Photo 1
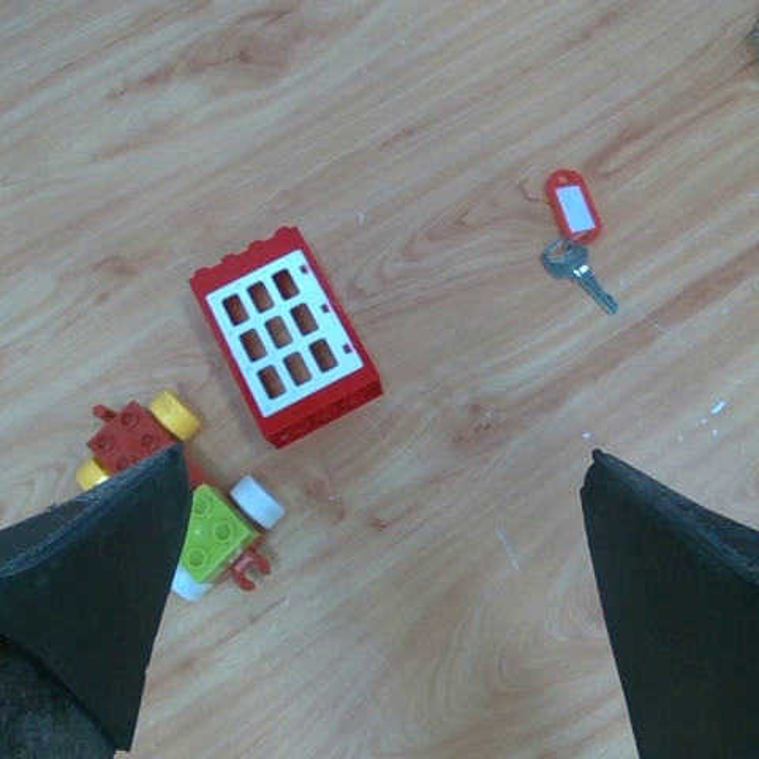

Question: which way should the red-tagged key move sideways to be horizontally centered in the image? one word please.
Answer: left

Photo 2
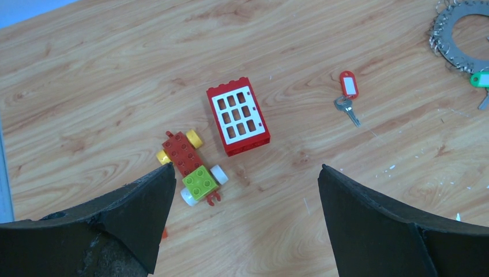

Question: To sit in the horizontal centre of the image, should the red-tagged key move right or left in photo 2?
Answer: left

